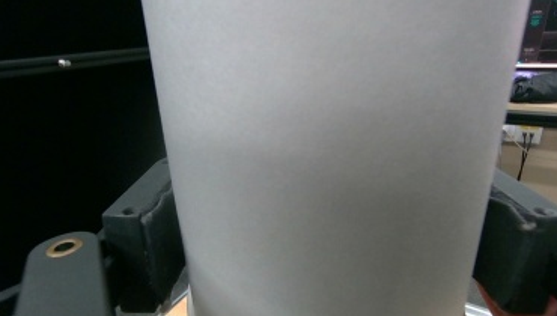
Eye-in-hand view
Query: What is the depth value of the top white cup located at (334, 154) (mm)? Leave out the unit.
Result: 47
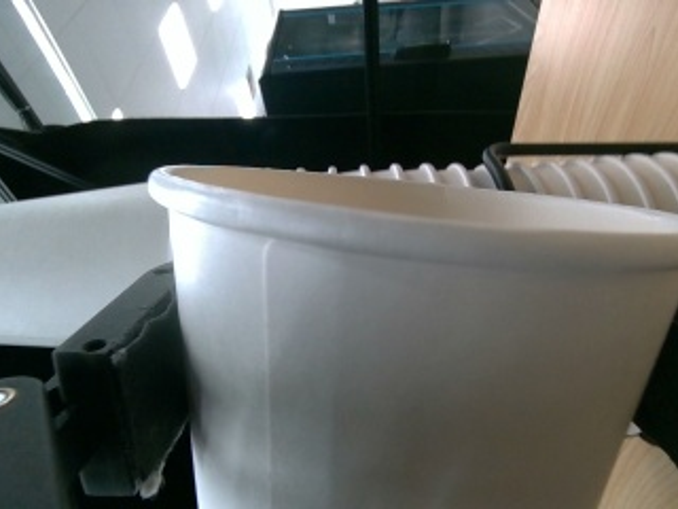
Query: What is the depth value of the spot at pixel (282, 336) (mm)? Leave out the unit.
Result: 54
